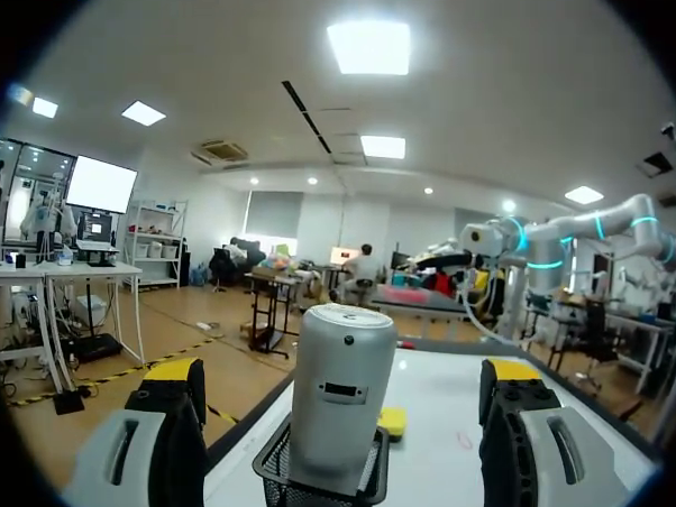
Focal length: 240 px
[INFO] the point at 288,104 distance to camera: 230 centimeters
